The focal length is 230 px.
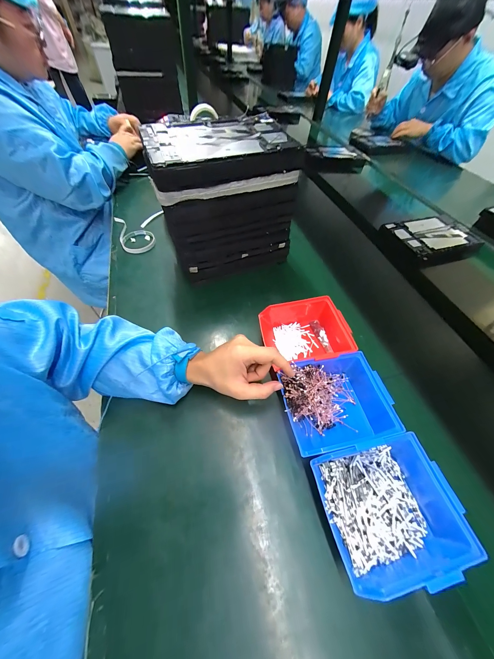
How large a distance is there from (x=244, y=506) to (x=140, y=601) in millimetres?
139

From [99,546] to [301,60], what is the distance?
2.549m

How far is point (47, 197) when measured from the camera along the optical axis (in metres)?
0.682

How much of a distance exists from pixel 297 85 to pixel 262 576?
2.492 meters

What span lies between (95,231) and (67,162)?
8.29 inches

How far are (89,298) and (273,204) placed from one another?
90.7 centimetres

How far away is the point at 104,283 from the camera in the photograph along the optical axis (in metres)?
0.851

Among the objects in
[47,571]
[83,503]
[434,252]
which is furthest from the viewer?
[434,252]

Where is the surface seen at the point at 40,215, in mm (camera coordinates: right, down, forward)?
(-659, -363, 722)

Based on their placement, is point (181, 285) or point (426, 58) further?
point (426, 58)

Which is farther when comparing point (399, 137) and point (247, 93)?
point (247, 93)

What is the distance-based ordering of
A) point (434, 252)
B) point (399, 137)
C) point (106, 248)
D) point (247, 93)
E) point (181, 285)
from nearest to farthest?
point (181, 285) < point (434, 252) < point (106, 248) < point (399, 137) < point (247, 93)

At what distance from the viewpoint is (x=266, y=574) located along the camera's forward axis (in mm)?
263

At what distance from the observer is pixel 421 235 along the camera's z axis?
62.5 centimetres

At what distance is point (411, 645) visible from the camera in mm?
229

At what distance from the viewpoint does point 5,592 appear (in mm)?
228

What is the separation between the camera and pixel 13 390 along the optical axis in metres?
0.240

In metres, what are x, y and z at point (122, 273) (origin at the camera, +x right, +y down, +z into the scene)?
(-0.289, -0.130, 0.526)

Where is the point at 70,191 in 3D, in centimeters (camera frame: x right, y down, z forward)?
(-51.9, -40.4, 66.5)

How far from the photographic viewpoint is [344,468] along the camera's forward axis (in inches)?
11.63

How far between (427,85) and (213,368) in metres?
1.538

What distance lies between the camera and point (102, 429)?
34.6 centimetres

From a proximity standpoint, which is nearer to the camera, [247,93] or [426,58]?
[426,58]
